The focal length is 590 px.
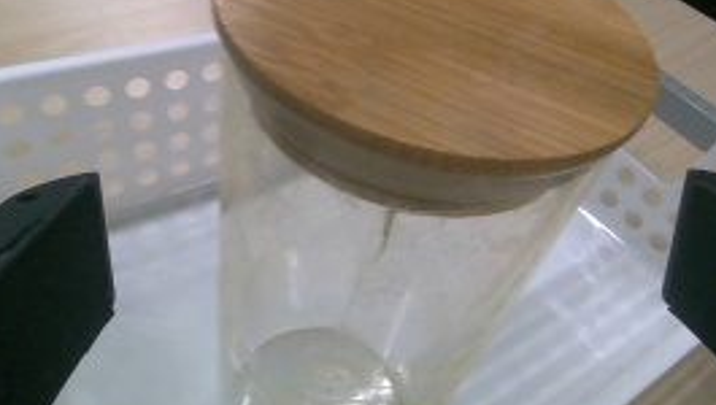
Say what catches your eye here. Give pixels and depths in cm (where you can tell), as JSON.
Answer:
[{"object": "round wooden lid", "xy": [433, 33], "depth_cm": 8.3}, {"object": "clear glass jar", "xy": [352, 287]}]

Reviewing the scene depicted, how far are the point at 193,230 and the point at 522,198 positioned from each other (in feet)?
0.610

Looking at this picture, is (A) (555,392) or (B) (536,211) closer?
(B) (536,211)

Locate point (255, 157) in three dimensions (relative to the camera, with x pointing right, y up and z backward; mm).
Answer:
(-16, 7, -88)

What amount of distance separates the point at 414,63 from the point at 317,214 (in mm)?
26

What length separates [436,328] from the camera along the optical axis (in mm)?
102

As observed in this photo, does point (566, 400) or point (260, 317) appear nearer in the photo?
point (260, 317)

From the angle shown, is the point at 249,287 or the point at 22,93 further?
the point at 22,93

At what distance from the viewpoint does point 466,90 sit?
0.246 ft

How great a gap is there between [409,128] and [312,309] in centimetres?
4.6

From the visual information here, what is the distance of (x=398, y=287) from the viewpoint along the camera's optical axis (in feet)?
0.303

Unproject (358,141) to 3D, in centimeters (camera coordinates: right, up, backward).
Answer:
(0.0, 0.7, -6.8)

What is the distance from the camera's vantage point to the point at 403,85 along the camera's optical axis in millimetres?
73

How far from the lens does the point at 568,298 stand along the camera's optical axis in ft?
0.838

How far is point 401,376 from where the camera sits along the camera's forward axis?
113 millimetres

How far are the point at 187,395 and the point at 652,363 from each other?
0.139 meters

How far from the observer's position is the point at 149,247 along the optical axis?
9.09 inches

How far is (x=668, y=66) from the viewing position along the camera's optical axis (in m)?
0.408
